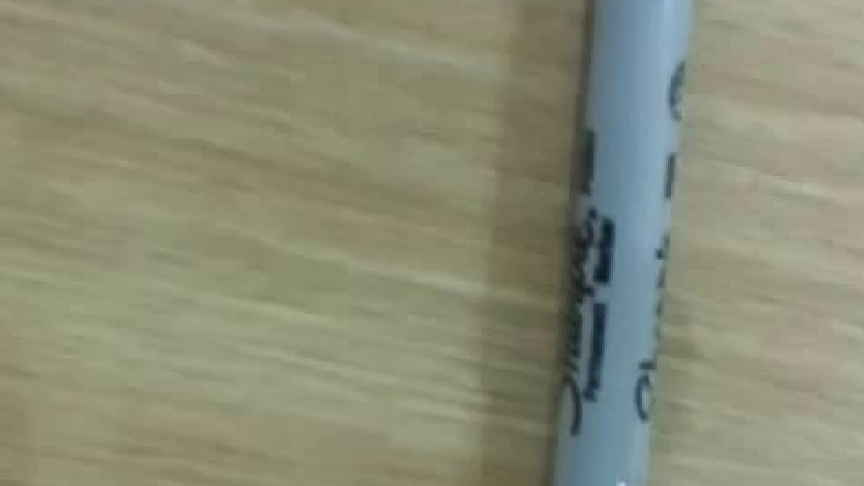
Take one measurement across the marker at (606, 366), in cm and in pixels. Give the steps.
True size ~ 1.1 cm
Edges: (564, 363), (655, 371)
Apparent size = sqrt((655 - 564)**2 + (371 - 363)**2) = 91 px
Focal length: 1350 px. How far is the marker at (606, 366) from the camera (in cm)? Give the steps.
Depth = focal length * true size / apparent size = 1350 * 1.1 / 91 = 16.3 cm
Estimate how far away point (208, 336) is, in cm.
16.6
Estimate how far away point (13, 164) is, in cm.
15.7
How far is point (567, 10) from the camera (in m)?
0.155
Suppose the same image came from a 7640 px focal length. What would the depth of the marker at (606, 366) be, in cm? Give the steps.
Depth = focal length * true size / apparent size = 7640 * 1.1 / 91 = 92.4 cm
